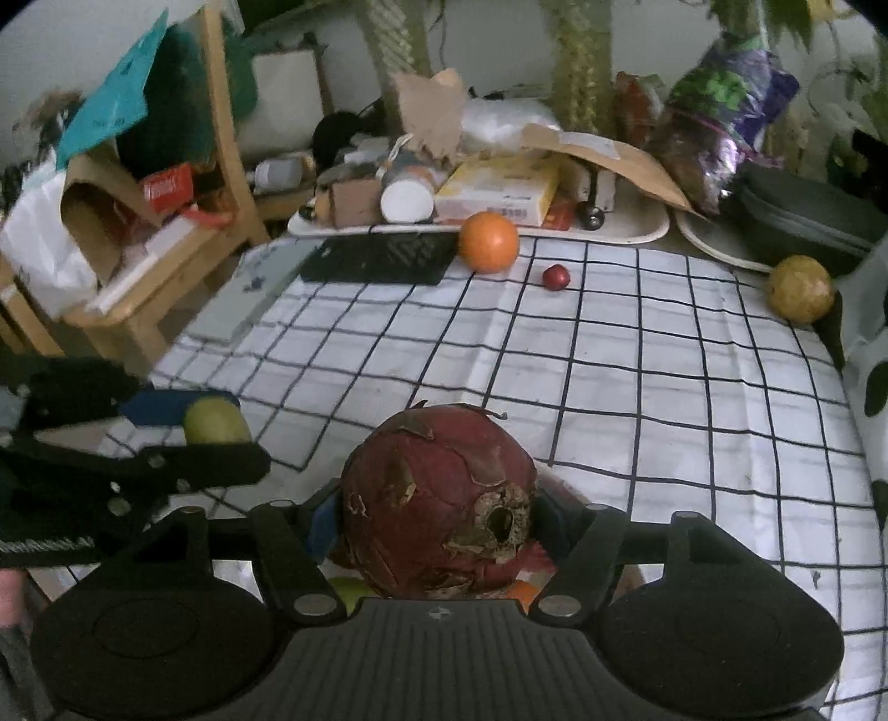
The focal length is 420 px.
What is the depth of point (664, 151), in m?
0.34
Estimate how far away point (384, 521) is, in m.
0.11
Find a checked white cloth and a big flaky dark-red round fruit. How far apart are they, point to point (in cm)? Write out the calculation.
Checked white cloth: pixel (639, 355), depth ≈ 25.6 cm
Big flaky dark-red round fruit: pixel (439, 499), depth ≈ 10.6 cm
Gap in the image plane ≈ 14.3 cm
Depth gap = 25.6 − 10.6 = 15.0 cm
Straight-line distance = √(gap in the image plane² + depth gap²) = √(14.3² + 15.0²) = 20.7 cm
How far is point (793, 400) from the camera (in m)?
0.20
